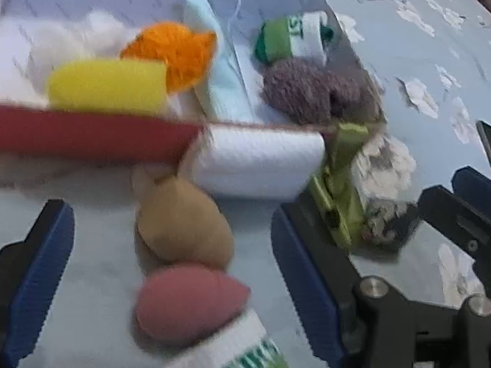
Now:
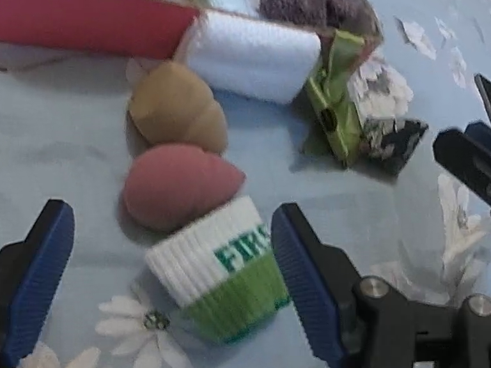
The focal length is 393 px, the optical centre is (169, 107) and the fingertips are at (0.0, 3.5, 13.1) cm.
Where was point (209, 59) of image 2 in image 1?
[215, 175]
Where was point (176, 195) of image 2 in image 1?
[186, 319]
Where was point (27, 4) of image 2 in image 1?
[29, 126]
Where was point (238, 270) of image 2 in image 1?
out of view
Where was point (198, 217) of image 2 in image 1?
[207, 336]
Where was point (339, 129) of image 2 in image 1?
[342, 223]
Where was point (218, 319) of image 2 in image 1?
out of view
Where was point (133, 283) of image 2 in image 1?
out of view
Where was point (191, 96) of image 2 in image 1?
[198, 219]
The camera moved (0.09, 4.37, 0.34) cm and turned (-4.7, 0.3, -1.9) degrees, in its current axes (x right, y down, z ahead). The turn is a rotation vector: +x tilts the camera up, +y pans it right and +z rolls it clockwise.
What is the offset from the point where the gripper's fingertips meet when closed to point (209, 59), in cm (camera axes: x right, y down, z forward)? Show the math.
Match in image 1: (215, 175)
Lens distortion: small
Corrected for the turn = (215, 175) rotated by (4.7, -0.3, 1.9) degrees = (211, 144)
Disparity in y = 144 - 59 = 85 px
Pixels from centre = 144 - 107 = 37 px
Depth = (focal length * move down - pixels from centre * move ahead) / disparity = (393 * 4.37 - 37 * 0.34) / 85 = (1717.41 - 12.58) / 85 = 1704.83 / 85 = 20.1 cm
Right of the camera = (x - centre x) * depth / focal length = (209 - 169) * 20.1 / 393 = 2.0 cm
Down from the camera = (y - centre y) * depth / focal length = (59 - 107) * 20.1 / 393 = -2.5 cm
From the fingertips = (right, down, depth) - fingertips = (2.0, -2.5, 20.1) - (0.0, 3.5, 13.1) = (2.0, -6.0, 7.0) cm
Is that point where the fingertips would close? no
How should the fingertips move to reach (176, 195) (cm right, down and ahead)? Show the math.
Match in image 1: (186, 319)
Lens distortion: too large to triangulate
Depth by eye ~ 15.6 cm
Right of the camera = (x - centre x) * depth / focal length = (176 - 169) * 15.6 / 393 = 0.3 cm
Down from the camera = (y - centre y) * depth / focal length = (195 - 107) * 15.6 / 393 = 3.5 cm
From the fingertips = (right, down, depth) - fingertips = (0.3, 3.5, 15.6) - (0.0, 3.5, 13.1) = (0.3, 0.0, 2.5) cm
Is that point where the fingertips would close? no
